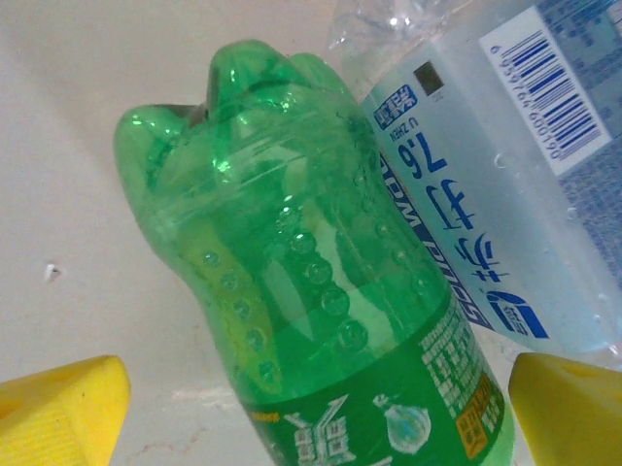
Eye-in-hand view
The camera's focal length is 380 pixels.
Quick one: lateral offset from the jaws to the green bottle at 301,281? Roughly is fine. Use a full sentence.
To line the gripper up with the green bottle at 301,281, it needs to move 3 mm left.
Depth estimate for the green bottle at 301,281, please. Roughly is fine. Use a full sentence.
Measured from the camera, the green bottle at 301,281 is 75 mm away.
